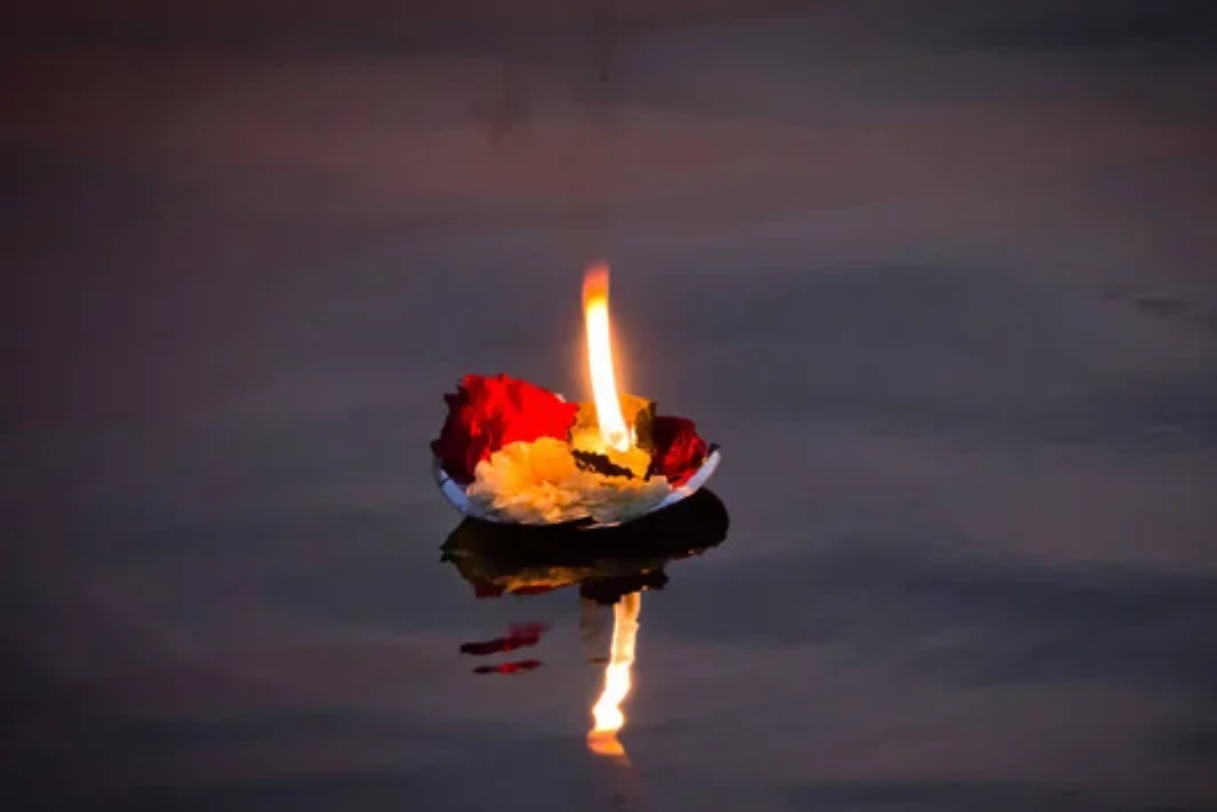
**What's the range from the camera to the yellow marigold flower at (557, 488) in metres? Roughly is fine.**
1.5 m.

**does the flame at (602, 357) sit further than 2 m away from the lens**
No.

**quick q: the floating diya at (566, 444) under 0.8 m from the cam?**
No.

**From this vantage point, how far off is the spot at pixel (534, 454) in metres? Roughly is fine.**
1.5 m.

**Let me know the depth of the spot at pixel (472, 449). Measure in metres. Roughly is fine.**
1.5 m.

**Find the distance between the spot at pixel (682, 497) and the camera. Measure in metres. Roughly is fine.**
1.5 m.

